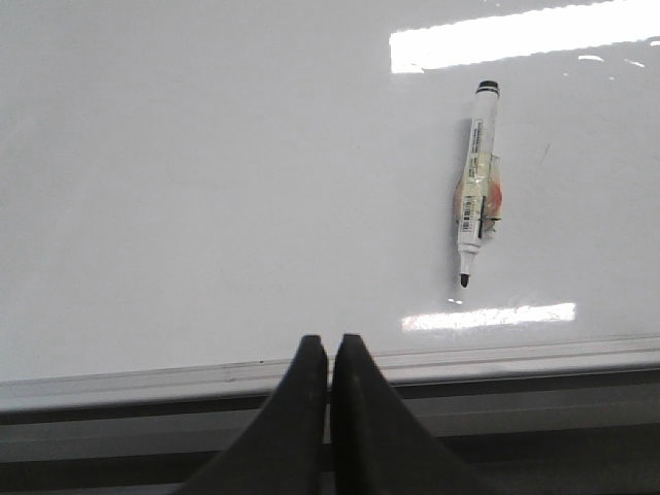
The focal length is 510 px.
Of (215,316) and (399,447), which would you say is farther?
(215,316)

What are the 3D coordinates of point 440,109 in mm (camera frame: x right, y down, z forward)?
(79, -84, 367)

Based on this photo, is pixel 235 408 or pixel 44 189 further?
pixel 44 189

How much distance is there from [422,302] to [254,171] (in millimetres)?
149

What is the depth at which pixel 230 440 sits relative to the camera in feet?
1.108

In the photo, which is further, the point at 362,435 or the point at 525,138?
the point at 525,138

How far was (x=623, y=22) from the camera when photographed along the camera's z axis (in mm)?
374

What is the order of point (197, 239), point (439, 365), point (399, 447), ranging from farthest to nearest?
point (197, 239), point (439, 365), point (399, 447)

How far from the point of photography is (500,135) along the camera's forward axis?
35.8 cm

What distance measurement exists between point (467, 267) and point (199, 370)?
183 millimetres

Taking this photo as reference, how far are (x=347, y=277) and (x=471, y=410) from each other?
0.117 metres

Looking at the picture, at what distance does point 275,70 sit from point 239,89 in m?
0.031

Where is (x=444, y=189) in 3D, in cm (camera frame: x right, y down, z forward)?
(7.9, -2.6, 35.0)

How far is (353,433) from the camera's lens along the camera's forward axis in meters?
0.078

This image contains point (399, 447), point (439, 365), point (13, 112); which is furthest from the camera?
point (13, 112)

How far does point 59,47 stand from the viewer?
40.7 centimetres

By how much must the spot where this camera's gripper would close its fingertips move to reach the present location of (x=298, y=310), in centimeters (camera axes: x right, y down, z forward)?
(-2.1, 2.2, 21.9)

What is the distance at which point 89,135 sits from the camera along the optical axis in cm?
38.3

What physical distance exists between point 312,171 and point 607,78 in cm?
21.9

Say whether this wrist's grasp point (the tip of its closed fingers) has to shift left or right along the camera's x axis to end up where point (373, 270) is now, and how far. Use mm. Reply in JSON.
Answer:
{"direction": "right", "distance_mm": 29}

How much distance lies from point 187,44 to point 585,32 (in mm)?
299

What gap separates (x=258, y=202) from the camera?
35.8 cm

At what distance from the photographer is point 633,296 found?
32.4cm

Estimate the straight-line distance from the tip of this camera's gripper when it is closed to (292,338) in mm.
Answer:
219

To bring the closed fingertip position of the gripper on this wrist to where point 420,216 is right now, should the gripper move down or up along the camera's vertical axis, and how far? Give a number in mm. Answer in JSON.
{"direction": "up", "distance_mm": 40}

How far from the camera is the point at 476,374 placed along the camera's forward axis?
0.319 metres

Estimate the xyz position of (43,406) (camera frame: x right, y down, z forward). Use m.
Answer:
(-0.184, 0.115, 0.329)
